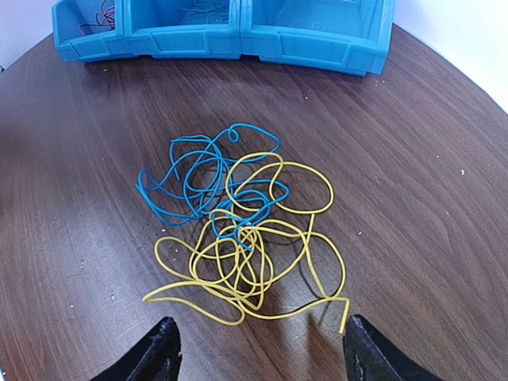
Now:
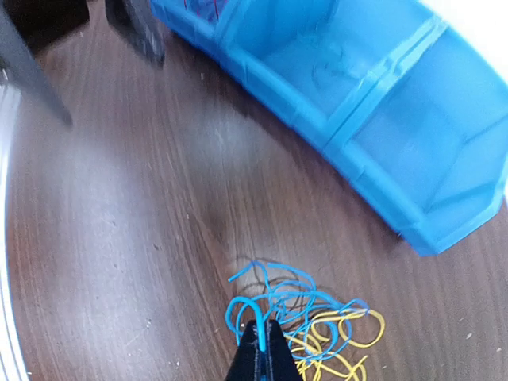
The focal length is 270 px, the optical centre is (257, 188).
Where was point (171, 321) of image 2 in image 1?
[99, 253]
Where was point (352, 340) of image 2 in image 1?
[295, 209]
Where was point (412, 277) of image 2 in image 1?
[341, 128]
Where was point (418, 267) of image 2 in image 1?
[345, 117]
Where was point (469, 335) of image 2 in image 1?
[462, 171]
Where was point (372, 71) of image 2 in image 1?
out of view
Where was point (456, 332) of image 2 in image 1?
[442, 171]
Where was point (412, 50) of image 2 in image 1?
out of view
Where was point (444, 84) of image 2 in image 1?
out of view
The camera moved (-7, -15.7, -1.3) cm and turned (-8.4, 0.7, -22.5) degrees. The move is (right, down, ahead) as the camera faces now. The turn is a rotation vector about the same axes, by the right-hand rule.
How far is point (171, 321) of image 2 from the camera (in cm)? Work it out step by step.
Same point in image 1: (99, 253)
Lens distortion: too large to triangulate
Depth by eye: about 22.5 cm
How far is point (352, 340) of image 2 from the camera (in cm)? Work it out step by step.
Same point in image 1: (295, 209)
Lens distortion: too large to triangulate
Depth by eye: about 23.1 cm
